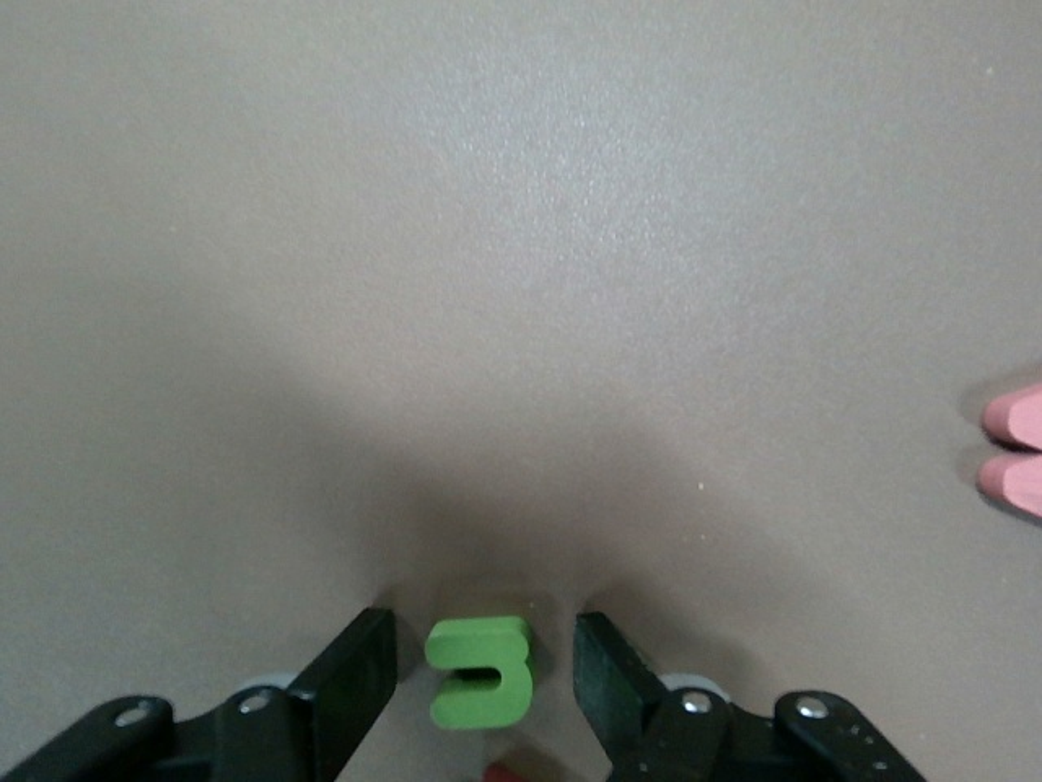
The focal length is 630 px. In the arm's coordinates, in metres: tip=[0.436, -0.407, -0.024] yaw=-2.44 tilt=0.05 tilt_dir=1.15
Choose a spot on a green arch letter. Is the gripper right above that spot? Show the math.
Green arch letter: at (479, 672)
Spot straight below the gripper: (486, 636)
Offset right in the picture ≈ -0.001 m
Offset up in the picture ≈ -0.002 m
Picture right, in the arm's axes = (cos(yaw), sin(yaw)) = (cos(-2.44), sin(-2.44)) = (-0.764, -0.645)
Picture up, in the arm's axes = (-sin(yaw), cos(yaw)) = (0.645, -0.764)
Move = offset right × picture right + offset up × picture up = -0.001 × (-0.764, -0.645) + (-0.002) × (0.645, -0.764) = (-0.001, 0.002) m
Target = tip + move = (0.436, -0.407) + (-0.001, 0.002) = (0.435, -0.405) m
Length of the move = √((-0.001)² + 0.002²) = 0.002 m
Lined up (within 0.02 m)? 0.002 < 0.02, so yes
